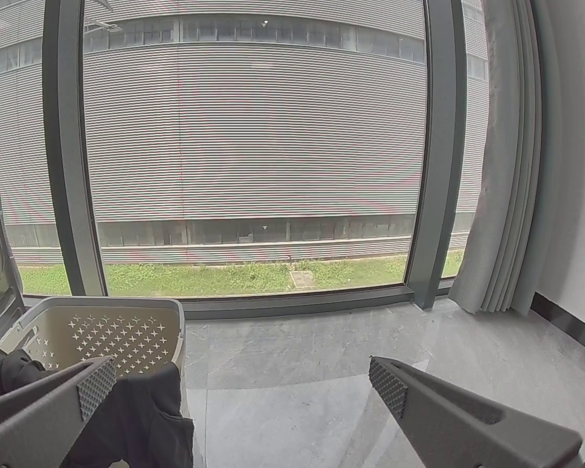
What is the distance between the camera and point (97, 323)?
0.542 m

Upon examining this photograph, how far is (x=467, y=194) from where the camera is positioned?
1.256 m

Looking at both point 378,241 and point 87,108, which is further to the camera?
point 378,241

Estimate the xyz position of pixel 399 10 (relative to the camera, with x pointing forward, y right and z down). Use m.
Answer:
(0.938, 0.501, -0.926)

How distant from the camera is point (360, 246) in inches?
48.80

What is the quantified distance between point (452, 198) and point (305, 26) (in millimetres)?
891

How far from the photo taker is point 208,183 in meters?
0.970

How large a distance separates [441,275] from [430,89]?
86.2 centimetres

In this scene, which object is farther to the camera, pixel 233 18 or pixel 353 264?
pixel 353 264

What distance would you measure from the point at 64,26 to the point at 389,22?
123.2cm

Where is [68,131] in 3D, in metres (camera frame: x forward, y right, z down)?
(0.682, -0.739, -0.348)

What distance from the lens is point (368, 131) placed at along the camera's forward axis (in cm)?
107.4

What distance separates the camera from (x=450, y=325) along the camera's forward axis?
1.123 m

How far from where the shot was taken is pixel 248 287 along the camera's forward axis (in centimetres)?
115.7

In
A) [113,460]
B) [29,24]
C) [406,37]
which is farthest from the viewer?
[406,37]

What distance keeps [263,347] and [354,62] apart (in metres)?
1.134

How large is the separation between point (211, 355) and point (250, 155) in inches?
29.02

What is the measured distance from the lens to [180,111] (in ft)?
2.804

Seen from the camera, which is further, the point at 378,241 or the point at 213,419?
the point at 378,241

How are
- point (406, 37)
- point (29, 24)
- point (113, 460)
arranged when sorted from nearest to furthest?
point (113, 460), point (29, 24), point (406, 37)

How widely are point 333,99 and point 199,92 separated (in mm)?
504

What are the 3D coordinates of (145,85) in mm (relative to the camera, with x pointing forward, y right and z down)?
(788, -501, -531)

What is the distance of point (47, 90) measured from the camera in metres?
0.572
